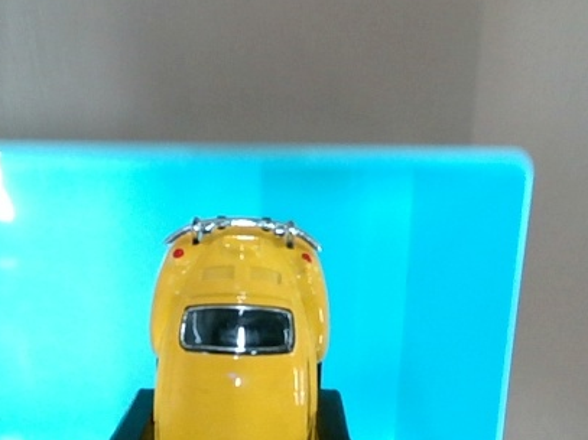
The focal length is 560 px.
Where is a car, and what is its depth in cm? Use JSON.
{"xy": [240, 305], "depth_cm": 13.1}
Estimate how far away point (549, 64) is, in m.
0.373
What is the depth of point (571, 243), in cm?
40.2
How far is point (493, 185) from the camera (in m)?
0.295
